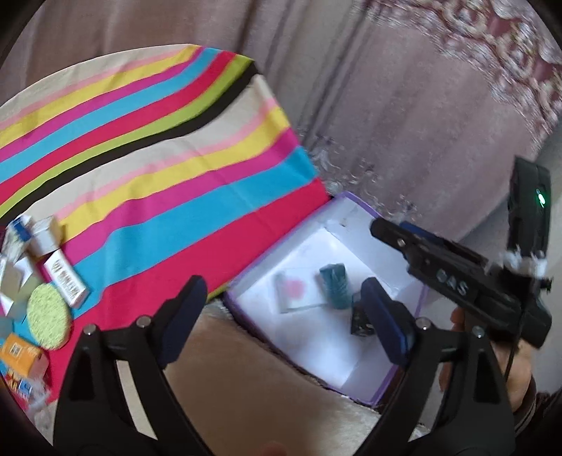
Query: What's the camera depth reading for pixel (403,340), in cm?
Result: 6.5 centimeters.
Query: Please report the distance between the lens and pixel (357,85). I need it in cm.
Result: Roughly 77.4 centimeters from the viewpoint.
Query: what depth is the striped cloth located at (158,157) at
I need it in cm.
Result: 32.4 centimeters, roughly.
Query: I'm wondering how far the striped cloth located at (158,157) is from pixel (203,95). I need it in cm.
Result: roughly 20.1 centimeters
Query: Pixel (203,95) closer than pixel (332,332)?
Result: no
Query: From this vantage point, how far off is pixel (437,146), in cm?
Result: 70.8 centimeters from the camera.
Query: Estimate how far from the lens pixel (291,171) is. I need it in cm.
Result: Somewhere near 40.3 centimeters.
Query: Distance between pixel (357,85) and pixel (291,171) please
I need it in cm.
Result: roughly 68.9 centimeters
